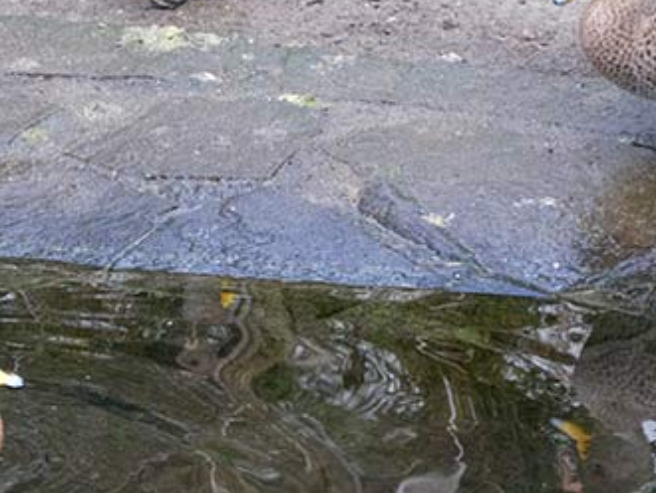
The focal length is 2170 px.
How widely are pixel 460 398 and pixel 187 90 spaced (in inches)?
84.0

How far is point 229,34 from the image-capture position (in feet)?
26.1

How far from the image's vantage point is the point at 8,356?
5797 mm

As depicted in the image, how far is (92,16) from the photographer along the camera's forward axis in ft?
26.8

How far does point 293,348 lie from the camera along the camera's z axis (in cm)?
589

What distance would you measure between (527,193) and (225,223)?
0.92m

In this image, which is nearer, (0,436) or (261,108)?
(0,436)

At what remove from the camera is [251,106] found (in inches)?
283

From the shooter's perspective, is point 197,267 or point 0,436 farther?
point 197,267

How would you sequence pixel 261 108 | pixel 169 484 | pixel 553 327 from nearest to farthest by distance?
pixel 169 484
pixel 553 327
pixel 261 108

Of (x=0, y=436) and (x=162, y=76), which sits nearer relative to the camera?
(x=0, y=436)

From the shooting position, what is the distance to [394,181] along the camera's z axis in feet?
21.8

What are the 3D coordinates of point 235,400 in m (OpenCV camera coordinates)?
(-0.24, 0.39, 5.55)

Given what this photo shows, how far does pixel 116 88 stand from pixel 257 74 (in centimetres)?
50

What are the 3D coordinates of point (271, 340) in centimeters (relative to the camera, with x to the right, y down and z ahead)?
(-15, 26, 593)

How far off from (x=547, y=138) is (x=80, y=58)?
172 cm

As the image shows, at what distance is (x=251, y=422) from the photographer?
542 centimetres

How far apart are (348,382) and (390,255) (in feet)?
2.51

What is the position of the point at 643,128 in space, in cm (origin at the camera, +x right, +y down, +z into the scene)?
(103, -39, 714)

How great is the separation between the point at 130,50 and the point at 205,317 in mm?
1856

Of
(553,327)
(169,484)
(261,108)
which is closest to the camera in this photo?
(169,484)

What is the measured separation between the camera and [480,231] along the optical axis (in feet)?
21.1

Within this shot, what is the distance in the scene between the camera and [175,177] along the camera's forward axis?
6705 mm
